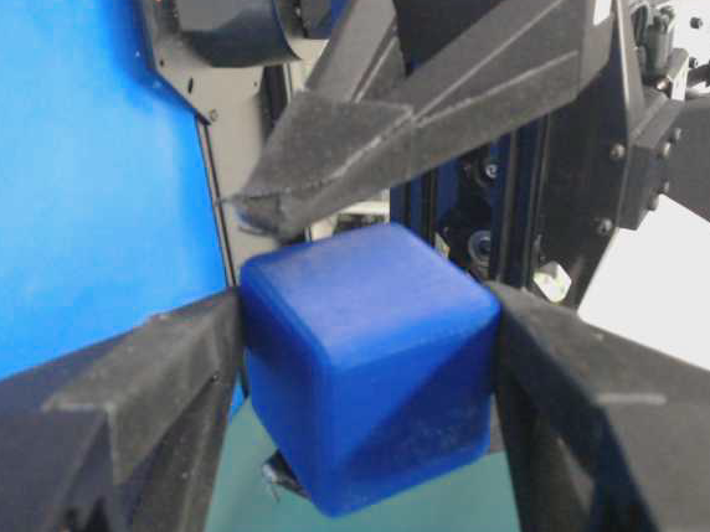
(1) I'd like the distance from the camera to the block located at (365, 366). Measure in inches.
Solution: 5.0in
(2) Give the depth of the spot at pixel (330, 319) relative to the camera. Measure in inches.
Solution: 5.2in
(3) i need the depth for the spot at pixel (145, 212)
Measure in inches.
Solution: 22.1in
(4) is the spot at pixel (651, 31) more distant from the lens than the spot at pixel (459, 325)
Reply YES or NO.
Solution: YES
(5) So which is further, the spot at pixel (358, 292) or the spot at pixel (271, 70)?
Solution: the spot at pixel (271, 70)
(6) Length of the straight line joining the spot at pixel (651, 31) and the block located at (365, 366) in inches?
Solution: 7.3in
(7) Give me the range from the camera to the spot at pixel (147, 515). Measure in inches.
Solution: 4.6in
